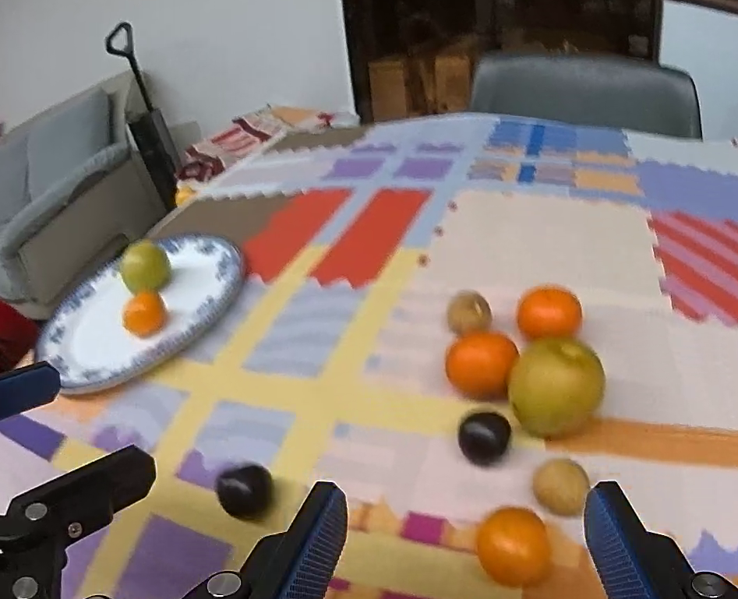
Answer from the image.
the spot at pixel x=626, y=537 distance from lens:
0.08 metres
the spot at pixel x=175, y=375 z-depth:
0.32 metres
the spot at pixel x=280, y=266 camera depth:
0.41 metres
